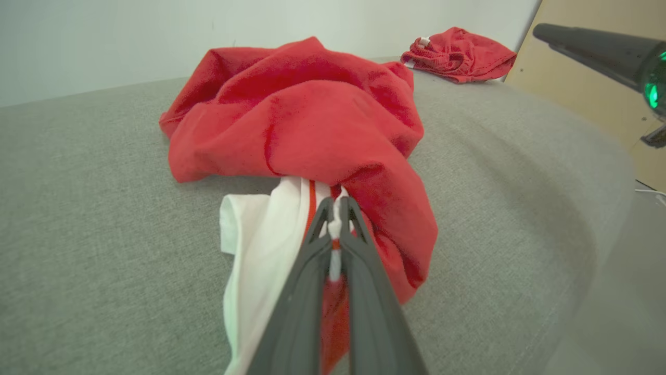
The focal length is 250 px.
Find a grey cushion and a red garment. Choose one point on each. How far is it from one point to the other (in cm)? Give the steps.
Grey cushion: at (116, 267), depth ≈ 12.7 cm
Red garment: at (459, 55), depth ≈ 41.6 cm
Gap in the image plane ≈ 41.1 cm
Depth gap = 41.6 − 12.7 = 28.9 cm
Distance = √(gap in the image plane² + depth gap²) = √(41.1² + 28.9²) = 50.2 cm
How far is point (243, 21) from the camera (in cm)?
49.5
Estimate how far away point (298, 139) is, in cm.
14.1
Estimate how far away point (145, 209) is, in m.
0.154
